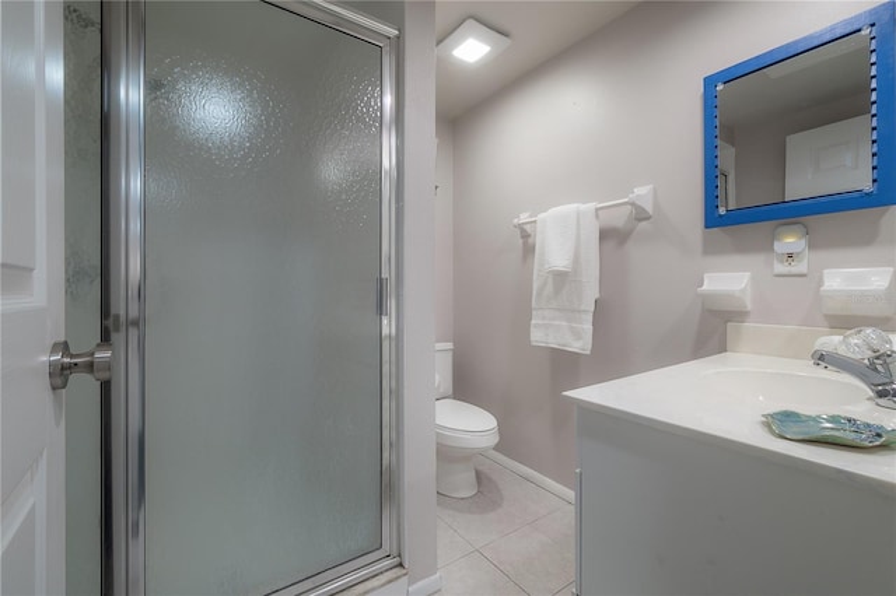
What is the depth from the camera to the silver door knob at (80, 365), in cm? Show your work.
Edge pixels: (48, 365), (111, 365)
True size parallel to the image plane: about 8.8 cm
Apparent size = 111 - 48 = 63 px
Focal length: about 370 px
Distance = focal length * true size / apparent size = 370 * 8.8 / 63 = 51.7 cm
